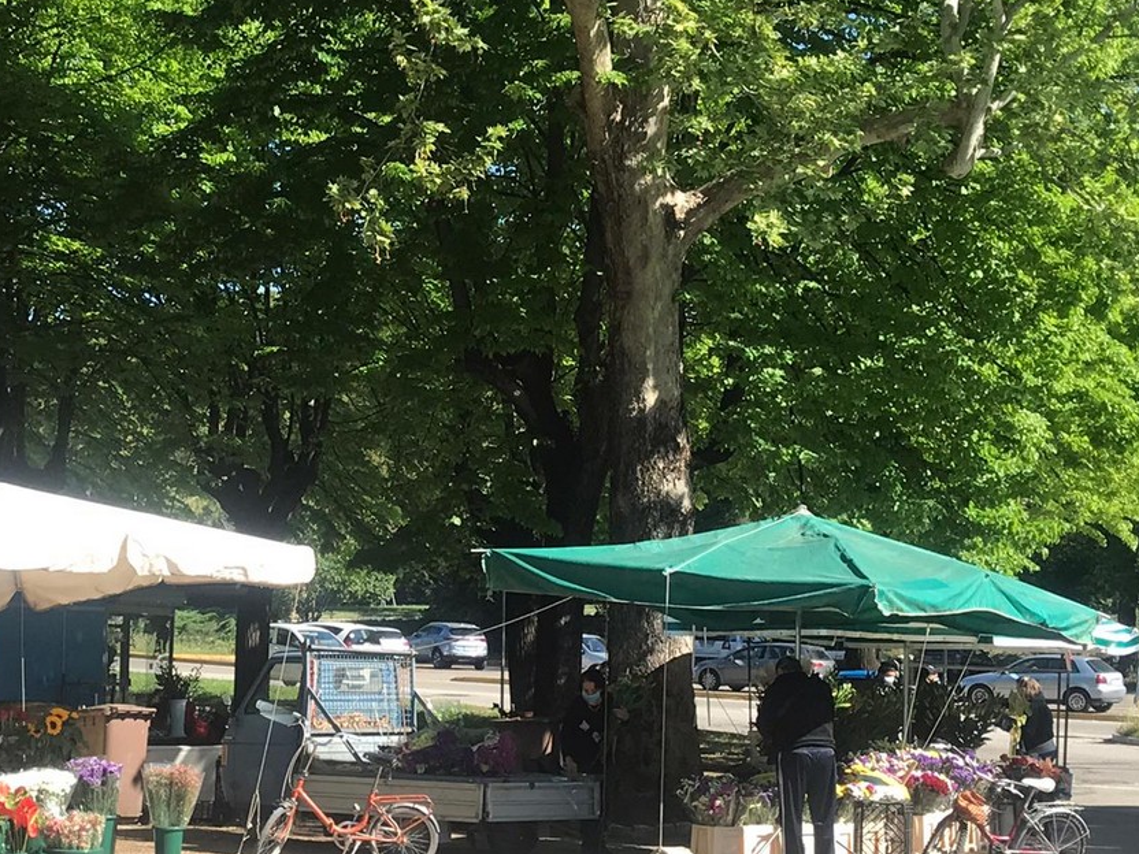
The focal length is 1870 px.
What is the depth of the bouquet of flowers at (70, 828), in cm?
1182.8
